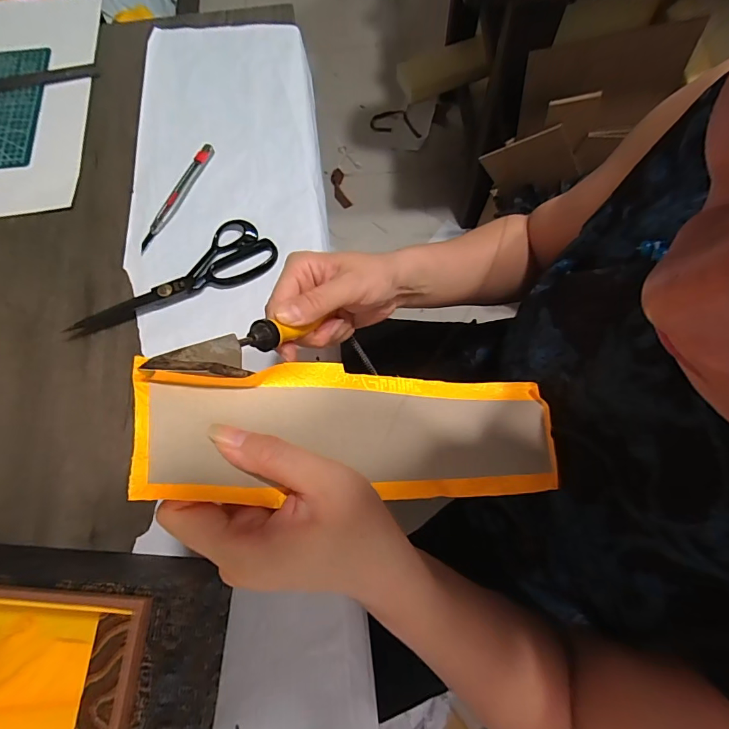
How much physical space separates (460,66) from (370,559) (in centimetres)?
149.3

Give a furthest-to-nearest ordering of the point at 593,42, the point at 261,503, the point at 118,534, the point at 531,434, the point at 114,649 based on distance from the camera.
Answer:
the point at 593,42 → the point at 118,534 → the point at 531,434 → the point at 114,649 → the point at 261,503

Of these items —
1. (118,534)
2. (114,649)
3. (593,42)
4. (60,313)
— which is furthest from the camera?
(593,42)

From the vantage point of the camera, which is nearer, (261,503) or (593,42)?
(261,503)

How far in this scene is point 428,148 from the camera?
1.451 meters

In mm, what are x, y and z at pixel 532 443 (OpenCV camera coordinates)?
(130, 61, 331)

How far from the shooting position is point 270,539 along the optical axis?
19.0 cm

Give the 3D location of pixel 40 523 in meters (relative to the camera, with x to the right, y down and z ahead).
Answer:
(-0.321, 0.158, 0.424)

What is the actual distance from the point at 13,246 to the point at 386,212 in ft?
3.391

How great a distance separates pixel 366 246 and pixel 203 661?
1.130 metres

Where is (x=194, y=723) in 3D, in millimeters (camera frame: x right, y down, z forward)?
(-131, 277, 330)

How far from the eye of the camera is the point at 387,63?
5.253 feet

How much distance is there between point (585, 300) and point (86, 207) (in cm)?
58.9

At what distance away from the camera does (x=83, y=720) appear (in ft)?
0.830

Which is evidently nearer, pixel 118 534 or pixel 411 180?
pixel 118 534

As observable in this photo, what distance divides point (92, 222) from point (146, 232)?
7.7 centimetres

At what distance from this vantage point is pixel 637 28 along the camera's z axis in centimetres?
82.3

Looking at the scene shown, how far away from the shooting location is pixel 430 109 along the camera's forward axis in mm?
1479

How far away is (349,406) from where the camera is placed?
0.264m

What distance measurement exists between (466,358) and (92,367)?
17.52 inches

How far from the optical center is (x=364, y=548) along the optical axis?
206mm

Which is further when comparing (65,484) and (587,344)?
(65,484)

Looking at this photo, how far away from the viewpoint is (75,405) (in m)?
0.459
